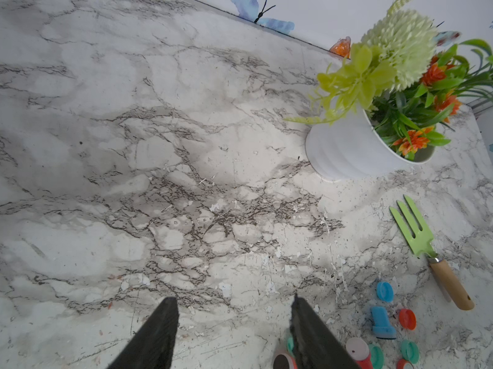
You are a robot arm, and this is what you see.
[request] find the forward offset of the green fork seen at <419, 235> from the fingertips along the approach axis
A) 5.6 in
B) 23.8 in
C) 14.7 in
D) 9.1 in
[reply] D
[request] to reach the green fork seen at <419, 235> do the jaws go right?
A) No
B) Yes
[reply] B
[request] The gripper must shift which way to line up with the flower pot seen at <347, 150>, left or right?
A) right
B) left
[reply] A
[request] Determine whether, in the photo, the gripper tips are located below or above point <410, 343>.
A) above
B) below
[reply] A
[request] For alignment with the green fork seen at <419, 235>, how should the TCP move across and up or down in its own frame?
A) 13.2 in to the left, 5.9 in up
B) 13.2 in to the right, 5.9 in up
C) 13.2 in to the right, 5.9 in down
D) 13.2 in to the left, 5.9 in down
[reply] C
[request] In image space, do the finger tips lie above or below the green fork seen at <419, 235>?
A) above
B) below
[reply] B
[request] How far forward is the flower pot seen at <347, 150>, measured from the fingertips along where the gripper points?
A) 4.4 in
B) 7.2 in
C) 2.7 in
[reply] B
